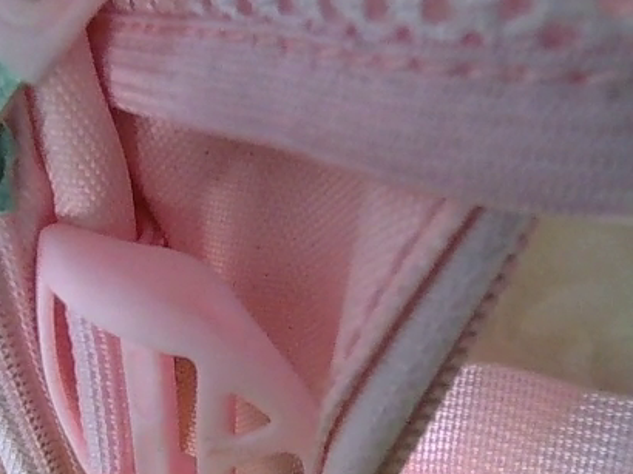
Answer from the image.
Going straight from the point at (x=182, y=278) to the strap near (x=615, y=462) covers 7.9 cm.
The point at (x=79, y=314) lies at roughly 7.2 cm from the camera.
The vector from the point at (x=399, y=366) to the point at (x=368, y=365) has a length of 0.4 cm.
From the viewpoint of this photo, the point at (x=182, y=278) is 7.1 cm away.
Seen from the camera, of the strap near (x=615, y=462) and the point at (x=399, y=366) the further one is the strap near (x=615, y=462).
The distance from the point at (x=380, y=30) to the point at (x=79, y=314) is 4.7 cm.
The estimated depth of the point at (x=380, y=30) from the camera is 6.2 cm.
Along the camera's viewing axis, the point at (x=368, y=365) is 6.2 cm out.
